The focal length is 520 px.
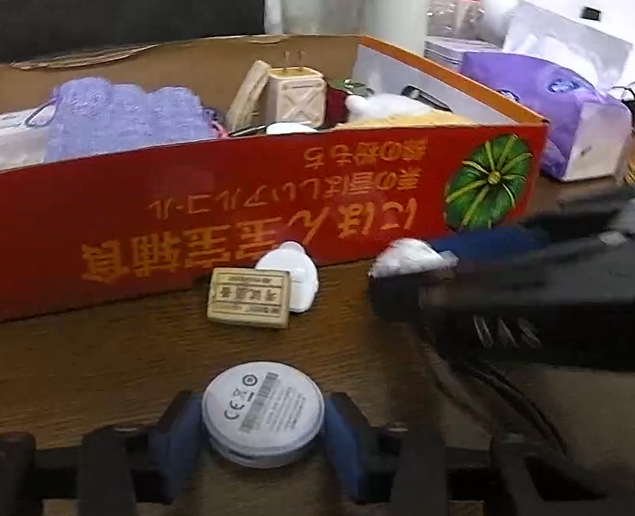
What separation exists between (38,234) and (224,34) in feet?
1.003

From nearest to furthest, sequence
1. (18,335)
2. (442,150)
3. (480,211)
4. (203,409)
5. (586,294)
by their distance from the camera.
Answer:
(586,294)
(203,409)
(18,335)
(442,150)
(480,211)

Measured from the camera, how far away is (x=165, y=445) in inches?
3.93

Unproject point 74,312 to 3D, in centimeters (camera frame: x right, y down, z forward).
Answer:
(-10.2, 2.2, 19.9)

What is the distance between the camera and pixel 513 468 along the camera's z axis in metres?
0.082

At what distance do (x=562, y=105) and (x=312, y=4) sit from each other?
0.979 feet

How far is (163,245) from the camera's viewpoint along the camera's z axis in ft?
0.646

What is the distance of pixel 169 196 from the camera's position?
18.6 centimetres

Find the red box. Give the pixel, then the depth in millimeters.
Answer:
(63,245), 179 millimeters

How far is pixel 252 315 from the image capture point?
19.5 centimetres

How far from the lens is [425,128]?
0.214 m

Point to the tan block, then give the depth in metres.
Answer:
(249, 297), 0.197 metres

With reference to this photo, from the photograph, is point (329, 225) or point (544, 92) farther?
point (544, 92)

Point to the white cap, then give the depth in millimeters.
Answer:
(301, 276), 210 millimeters

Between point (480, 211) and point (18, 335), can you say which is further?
point (480, 211)

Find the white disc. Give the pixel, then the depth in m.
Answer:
(263, 418), 0.148 m

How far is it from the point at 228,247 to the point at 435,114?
138mm

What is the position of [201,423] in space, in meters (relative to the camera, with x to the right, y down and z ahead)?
(-0.034, 0.050, 0.147)

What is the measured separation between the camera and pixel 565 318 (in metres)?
0.110

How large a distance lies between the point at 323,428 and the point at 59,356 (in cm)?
10.5

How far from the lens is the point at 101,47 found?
380 mm
